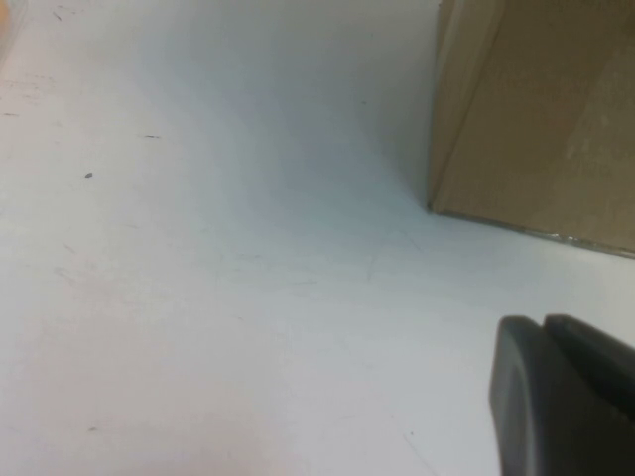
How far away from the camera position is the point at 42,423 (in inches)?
8.65

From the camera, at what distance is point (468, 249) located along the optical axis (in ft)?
1.02

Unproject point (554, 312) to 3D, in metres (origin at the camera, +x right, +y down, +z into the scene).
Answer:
(0.117, 0.033, 0.290)

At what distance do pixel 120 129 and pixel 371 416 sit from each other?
0.722ft

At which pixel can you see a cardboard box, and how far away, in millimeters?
(537, 118), 271 millimeters

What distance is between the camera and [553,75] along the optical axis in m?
0.26

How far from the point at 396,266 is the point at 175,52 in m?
0.23

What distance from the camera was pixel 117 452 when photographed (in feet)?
0.71

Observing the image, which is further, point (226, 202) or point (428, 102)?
point (428, 102)

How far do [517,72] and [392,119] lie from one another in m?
0.14

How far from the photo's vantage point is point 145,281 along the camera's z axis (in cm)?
27.2

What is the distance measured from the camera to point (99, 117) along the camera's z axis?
13.96 inches

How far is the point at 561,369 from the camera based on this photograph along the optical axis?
9.1 cm

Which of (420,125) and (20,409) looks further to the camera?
(420,125)

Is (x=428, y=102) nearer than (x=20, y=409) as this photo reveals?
No

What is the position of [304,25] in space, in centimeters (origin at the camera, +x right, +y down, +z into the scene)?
(-0.4, -17.2, 47.1)

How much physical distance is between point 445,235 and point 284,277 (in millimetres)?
93

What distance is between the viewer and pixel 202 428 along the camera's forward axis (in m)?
0.23
